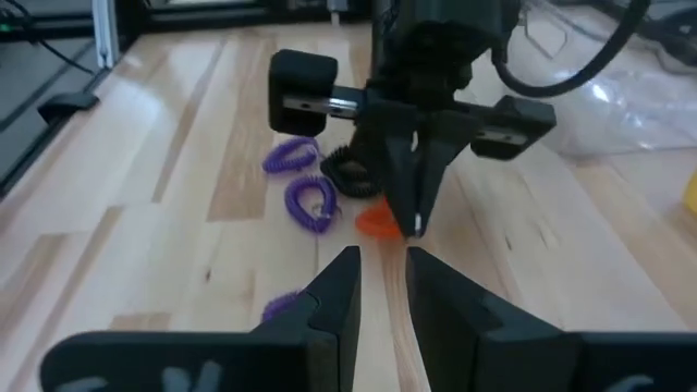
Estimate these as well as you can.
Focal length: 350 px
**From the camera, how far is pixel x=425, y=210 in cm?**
20.5cm

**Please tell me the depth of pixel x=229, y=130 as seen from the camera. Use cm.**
36.4cm

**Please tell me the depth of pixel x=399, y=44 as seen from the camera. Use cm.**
20.5cm

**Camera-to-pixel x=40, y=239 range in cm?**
27.3cm

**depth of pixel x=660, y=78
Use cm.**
40.1cm

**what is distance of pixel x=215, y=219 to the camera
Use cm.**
28.1cm

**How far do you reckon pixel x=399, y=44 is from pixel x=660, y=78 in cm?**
38.2cm

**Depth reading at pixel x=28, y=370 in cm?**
20.5cm

